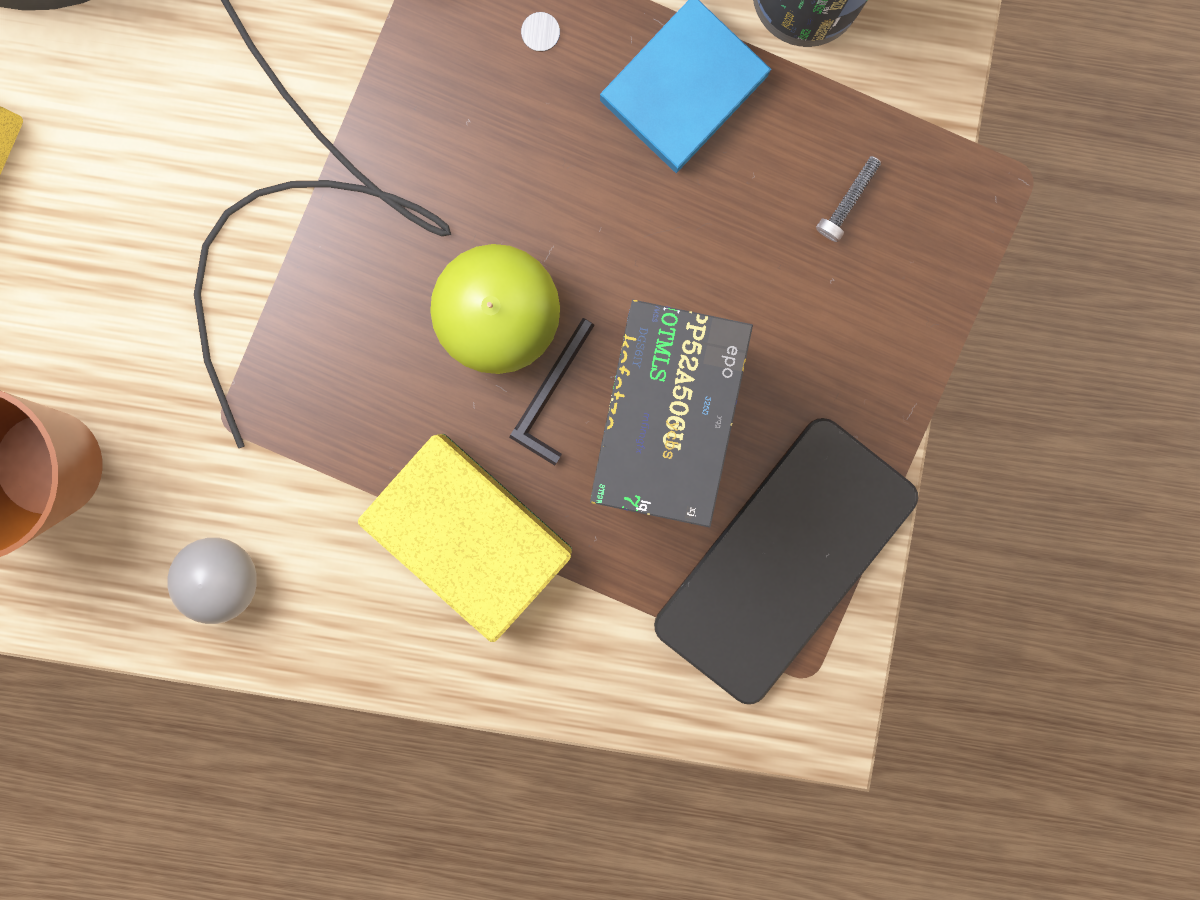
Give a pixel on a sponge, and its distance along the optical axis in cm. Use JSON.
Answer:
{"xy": [466, 536], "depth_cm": 78.7}

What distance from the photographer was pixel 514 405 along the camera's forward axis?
0.821m

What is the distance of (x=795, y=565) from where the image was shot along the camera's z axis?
2.676 feet

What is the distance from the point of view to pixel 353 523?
0.825m

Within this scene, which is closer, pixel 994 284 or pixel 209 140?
pixel 209 140

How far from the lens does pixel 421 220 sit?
0.814 m

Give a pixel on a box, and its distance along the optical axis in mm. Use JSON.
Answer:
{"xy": [671, 413], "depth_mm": 680}

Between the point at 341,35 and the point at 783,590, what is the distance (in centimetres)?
40.3

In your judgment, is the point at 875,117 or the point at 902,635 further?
the point at 902,635

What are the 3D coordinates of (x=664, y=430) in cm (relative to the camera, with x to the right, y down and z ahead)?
(3.1, -0.9, 68.0)

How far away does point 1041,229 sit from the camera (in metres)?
1.515

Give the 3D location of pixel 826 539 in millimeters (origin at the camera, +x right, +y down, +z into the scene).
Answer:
(129, 51, 815)

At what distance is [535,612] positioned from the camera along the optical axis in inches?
32.54

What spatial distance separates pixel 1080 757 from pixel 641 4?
3.443 ft

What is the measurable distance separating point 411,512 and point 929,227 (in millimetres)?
334

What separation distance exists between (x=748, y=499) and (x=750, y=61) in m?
0.245

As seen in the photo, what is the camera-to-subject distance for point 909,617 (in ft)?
5.023

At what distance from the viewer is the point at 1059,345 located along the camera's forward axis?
1520 millimetres
